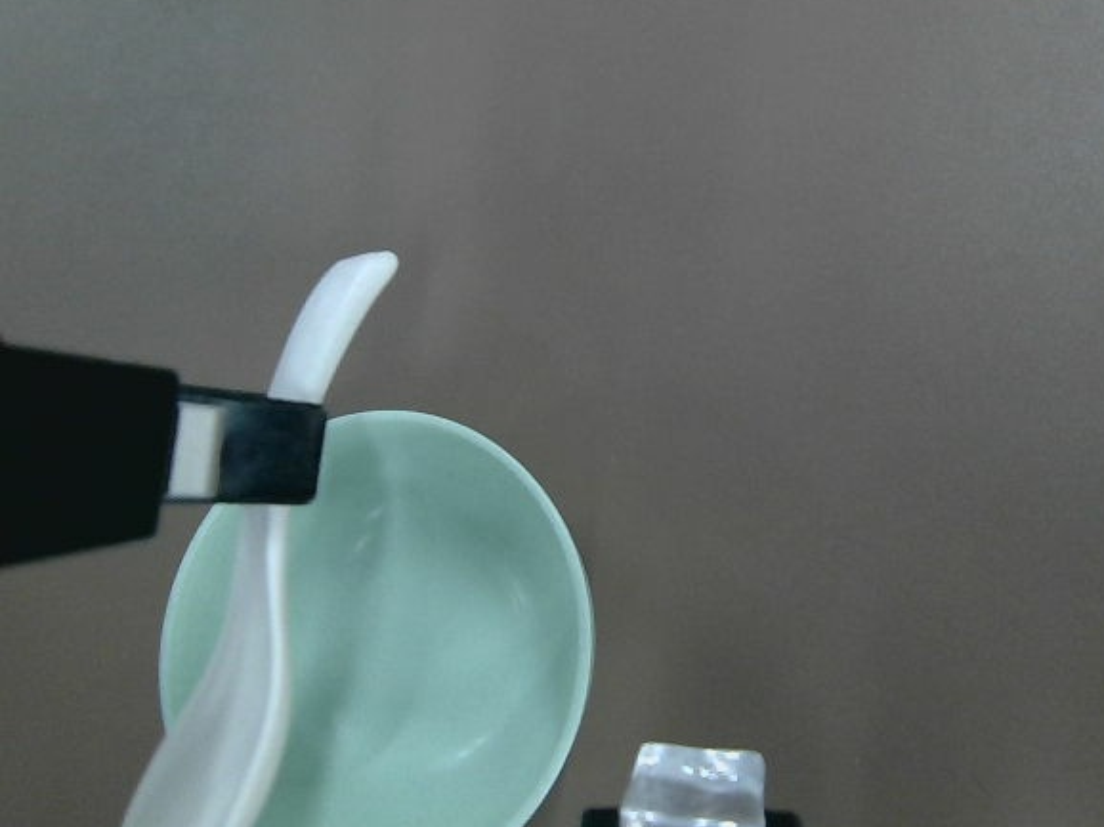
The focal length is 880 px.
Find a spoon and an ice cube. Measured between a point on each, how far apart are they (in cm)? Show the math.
Spoon: at (241, 709), depth ~ 17.8 cm
Ice cube: at (698, 787), depth ~ 13.5 cm
Gap in the image plane ~ 8.8 cm
Depth gap = 17.8 - 13.5 = 4.3 cm
Total distance = sqrt(gap in the image plane**2 + depth gap**2) = sqrt(8.8**2 + 4.3**2) = 9.8 cm
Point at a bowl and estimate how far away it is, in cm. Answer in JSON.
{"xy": [447, 614], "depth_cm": 29.9}
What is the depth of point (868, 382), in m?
0.29
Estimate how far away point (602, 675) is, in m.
0.29
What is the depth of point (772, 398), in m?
0.30
